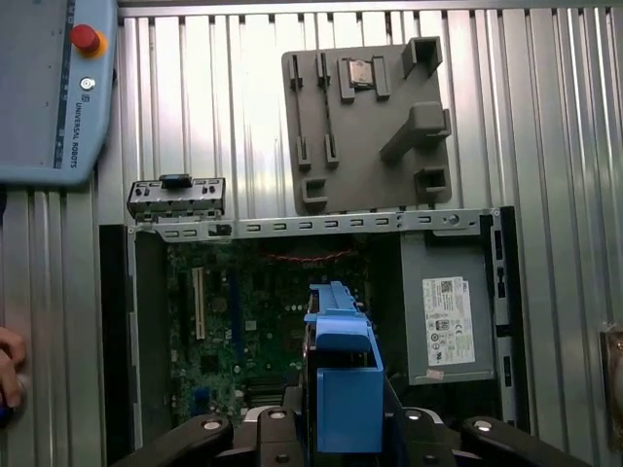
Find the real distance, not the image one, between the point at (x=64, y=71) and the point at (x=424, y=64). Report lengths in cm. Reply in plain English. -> 45.6 cm or so.
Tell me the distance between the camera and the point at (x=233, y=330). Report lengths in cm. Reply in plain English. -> It's 47.1 cm away.
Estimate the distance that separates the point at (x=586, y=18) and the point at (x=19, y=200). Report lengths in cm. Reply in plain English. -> roughly 80.3 cm
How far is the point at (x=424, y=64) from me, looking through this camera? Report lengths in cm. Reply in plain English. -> 51.1 cm, roughly.
